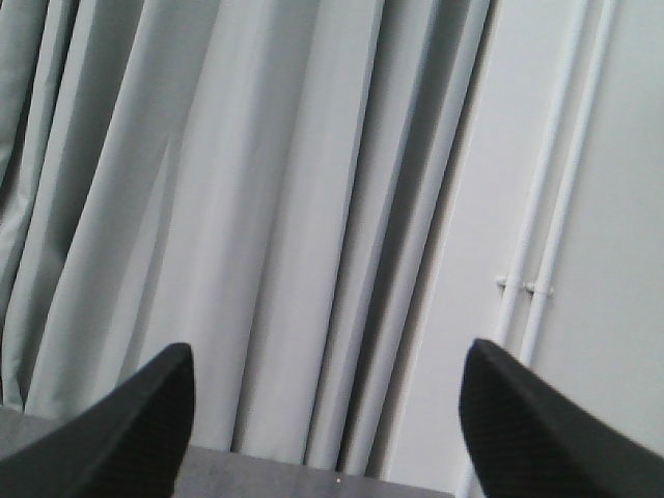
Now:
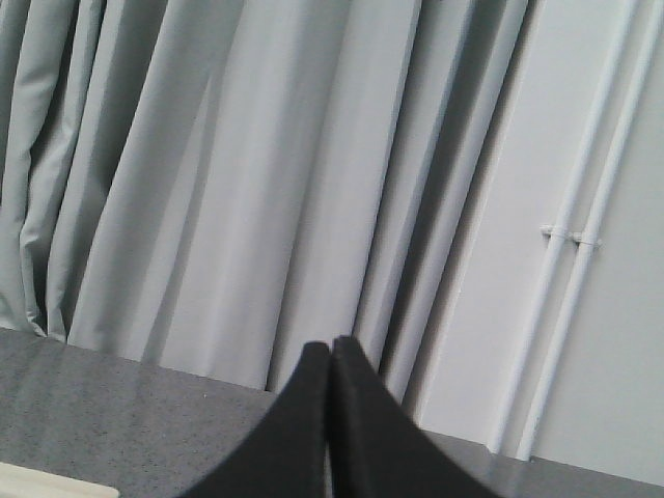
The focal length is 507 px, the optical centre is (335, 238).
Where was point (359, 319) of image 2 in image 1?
[324, 374]
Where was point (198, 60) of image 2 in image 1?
[158, 124]
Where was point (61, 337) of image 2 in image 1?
[18, 407]
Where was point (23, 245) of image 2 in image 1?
out of view
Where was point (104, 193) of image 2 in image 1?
[62, 259]
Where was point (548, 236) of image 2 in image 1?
[503, 286]
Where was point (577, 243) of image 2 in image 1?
[531, 292]
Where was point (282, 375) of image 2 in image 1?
[248, 433]
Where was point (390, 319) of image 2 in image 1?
[355, 372]
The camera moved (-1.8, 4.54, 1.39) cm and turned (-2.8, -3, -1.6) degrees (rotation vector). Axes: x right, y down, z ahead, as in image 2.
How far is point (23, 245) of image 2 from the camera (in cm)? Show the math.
Same point in image 1: out of view, so can't triangulate
Estimated depth: about 68.5 cm
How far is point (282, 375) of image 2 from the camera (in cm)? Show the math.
Same point in image 1: (248, 433)
Lens distortion: small
Without the rotation = (248, 433) rotated by (2.8, 3, 1.6) degrees = (271, 402)
Disparity in y = 402 - 375 = 27 px
Pixels from centre = 402 - 238 = 164 px
Depth = (focal length * move down - pixels from centre * move ahead) / disparity = (507 * 4.54 - 164 * 1.39) / 27 = (2301.78 - 227.96) / 27 = 2073.82 / 27 = 76.8 cm
